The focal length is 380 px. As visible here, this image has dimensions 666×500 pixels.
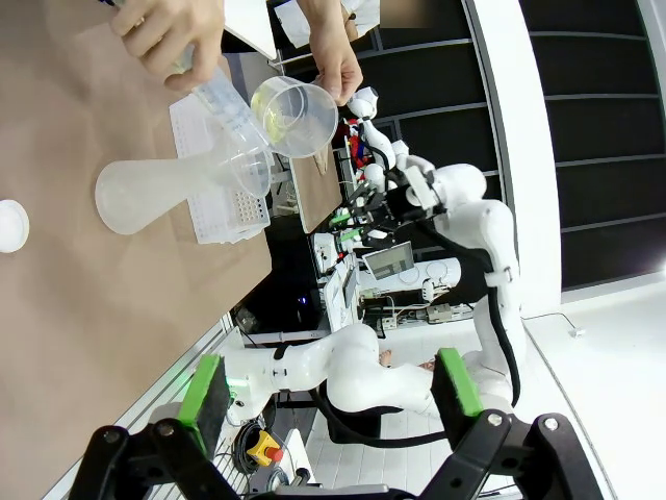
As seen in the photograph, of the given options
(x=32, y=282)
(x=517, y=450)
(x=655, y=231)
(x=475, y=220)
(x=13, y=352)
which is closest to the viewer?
(x=517, y=450)

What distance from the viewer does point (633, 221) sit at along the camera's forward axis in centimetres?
418.5

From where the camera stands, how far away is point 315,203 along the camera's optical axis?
2.081 m

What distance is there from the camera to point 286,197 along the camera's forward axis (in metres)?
3.219

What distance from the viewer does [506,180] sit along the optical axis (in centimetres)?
447.5

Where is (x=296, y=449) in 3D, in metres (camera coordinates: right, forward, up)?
(-0.122, 1.146, -0.646)

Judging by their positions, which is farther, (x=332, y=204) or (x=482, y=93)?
(x=482, y=93)

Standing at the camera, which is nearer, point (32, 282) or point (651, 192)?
point (32, 282)

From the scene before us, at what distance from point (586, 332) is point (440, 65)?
3882 millimetres

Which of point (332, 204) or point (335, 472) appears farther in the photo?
point (335, 472)

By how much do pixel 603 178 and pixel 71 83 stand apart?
5.593m

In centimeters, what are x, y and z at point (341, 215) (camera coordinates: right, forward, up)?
(6.9, 274.4, 30.2)

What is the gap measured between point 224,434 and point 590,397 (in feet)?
11.568

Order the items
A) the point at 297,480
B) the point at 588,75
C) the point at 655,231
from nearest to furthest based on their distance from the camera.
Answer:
the point at 297,480
the point at 588,75
the point at 655,231

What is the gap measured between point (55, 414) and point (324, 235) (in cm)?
171.6

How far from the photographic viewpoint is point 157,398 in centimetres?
50.4

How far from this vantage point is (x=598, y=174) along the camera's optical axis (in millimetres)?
4141

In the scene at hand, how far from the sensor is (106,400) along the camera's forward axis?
0.384m

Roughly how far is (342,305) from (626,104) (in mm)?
4918

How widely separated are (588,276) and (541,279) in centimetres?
83.3

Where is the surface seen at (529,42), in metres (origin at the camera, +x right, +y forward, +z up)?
(2.519, 3.805, 2.740)

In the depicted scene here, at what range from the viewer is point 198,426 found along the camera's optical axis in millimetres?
103

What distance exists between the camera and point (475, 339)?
4329 mm
